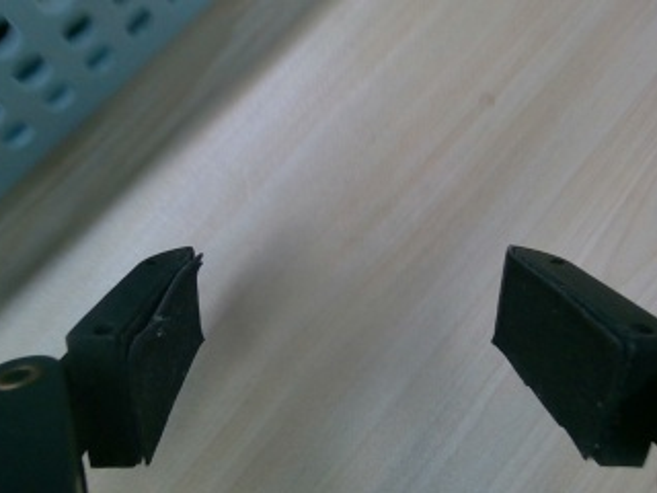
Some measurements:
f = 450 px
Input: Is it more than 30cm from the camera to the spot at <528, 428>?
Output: no
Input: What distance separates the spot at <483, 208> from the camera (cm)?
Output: roughly 16.5cm
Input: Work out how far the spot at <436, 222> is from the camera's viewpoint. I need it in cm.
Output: roughly 16.1cm
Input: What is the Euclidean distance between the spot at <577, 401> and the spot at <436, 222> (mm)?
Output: roughly 92mm
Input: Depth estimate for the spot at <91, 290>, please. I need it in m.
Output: roughly 0.137m
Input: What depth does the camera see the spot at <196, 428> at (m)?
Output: roughly 0.142m
